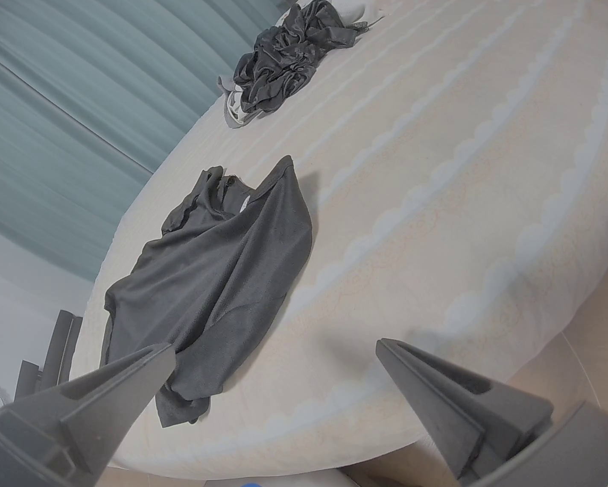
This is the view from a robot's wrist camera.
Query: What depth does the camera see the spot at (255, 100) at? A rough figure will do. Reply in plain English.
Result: From the viewpoint of this photo, the spot at (255, 100) is 15 inches away.
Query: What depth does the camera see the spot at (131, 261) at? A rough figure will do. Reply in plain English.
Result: From the viewpoint of this photo, the spot at (131, 261) is 21 inches away.
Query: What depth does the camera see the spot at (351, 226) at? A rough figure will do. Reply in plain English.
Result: From the viewpoint of this photo, the spot at (351, 226) is 7 inches away.
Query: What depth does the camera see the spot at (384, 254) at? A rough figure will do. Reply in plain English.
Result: From the viewpoint of this photo, the spot at (384, 254) is 6 inches away.
